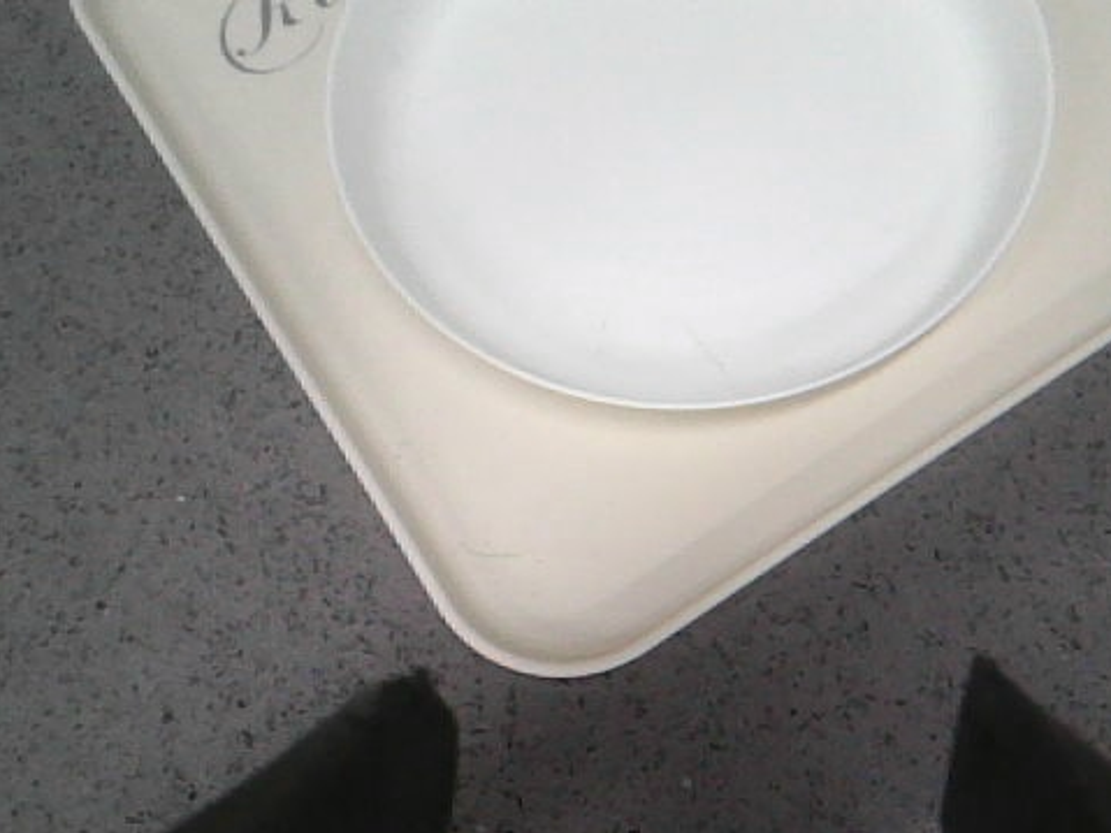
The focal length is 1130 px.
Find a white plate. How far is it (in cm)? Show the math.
Location: (655, 203)
Opposite edges: (346, 204), (1026, 204)
Size in pixels = 1026 - 346 = 680 px
Actual size ~ 17.3 cm
Distance from the camera = focal length * actual size / size in pixels = 1130 * 17.3 / 680 = 28.7 cm
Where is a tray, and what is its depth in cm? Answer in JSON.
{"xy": [567, 527], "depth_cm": 27.8}
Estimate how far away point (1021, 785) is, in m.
0.099
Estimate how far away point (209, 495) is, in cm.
28.4
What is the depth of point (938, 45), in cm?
31.8
